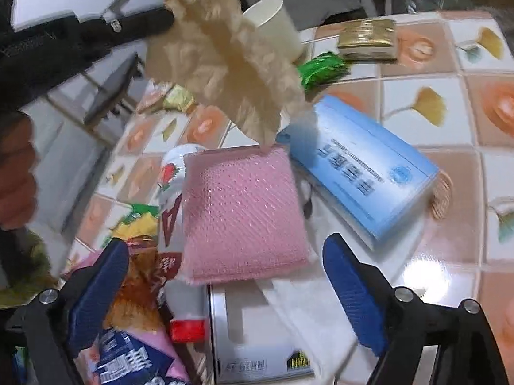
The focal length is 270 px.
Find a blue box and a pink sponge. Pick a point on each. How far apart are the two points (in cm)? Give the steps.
Blue box: pixel (360, 168), depth ≈ 17.6 cm
Pink sponge: pixel (242, 213), depth ≈ 17.8 cm
Offset in the image plane ≈ 8.9 cm
Depth offset = 17.8 − 17.6 = 0.2 cm
Distance = √(offset in the image plane² + depth offset²) = √(8.9² + 0.2²) = 8.9 cm
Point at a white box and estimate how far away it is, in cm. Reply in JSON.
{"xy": [258, 336], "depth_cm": 15.7}
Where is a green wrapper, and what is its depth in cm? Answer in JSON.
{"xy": [324, 69], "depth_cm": 28.6}
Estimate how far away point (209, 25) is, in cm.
16.4
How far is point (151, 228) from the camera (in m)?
0.305
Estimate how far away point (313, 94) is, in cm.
30.5
